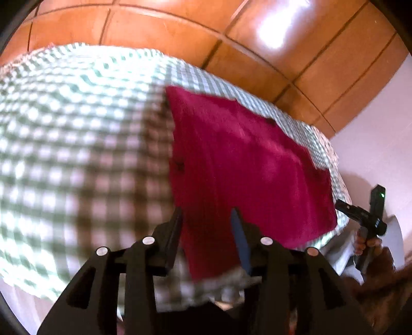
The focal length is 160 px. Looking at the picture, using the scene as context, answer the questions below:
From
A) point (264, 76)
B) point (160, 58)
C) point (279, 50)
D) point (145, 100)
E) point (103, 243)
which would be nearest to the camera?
point (103, 243)

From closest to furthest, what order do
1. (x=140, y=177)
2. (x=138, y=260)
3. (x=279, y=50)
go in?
(x=138, y=260)
(x=140, y=177)
(x=279, y=50)

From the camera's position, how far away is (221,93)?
1.203ft

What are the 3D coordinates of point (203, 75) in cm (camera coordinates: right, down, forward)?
(-0.5, -28.5, 39.6)

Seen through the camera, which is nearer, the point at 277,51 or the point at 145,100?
the point at 145,100

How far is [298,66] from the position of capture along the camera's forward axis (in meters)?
0.500

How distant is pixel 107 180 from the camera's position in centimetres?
13.5

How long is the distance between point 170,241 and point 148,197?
8.2 centimetres

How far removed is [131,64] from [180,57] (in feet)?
0.885

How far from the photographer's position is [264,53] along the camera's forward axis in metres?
0.456

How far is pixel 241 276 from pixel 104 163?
0.193 m

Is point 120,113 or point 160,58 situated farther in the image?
point 160,58

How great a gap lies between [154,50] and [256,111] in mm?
364

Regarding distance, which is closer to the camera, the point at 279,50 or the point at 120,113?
the point at 120,113

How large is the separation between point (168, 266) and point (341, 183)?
3.672ft

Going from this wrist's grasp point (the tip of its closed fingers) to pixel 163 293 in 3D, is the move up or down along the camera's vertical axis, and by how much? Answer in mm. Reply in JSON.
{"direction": "down", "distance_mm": 71}

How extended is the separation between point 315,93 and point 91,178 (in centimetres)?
98.9

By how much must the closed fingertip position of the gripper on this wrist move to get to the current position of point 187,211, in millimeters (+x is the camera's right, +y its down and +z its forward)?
(-17, 1, 17)

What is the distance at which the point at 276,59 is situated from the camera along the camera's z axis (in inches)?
18.76

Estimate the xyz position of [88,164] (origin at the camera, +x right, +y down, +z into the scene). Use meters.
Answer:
(-0.119, -0.010, 0.131)

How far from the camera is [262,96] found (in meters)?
0.650

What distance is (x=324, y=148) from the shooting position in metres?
0.802

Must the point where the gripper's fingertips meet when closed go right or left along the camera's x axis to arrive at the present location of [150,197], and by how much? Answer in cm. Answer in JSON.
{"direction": "left", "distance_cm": 5.5}

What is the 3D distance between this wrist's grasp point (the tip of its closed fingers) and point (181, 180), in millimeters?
52

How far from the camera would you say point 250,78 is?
560mm

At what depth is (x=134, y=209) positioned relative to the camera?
13.6 centimetres

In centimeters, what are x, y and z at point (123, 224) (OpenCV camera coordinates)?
(-7.2, 4.5, 12.3)
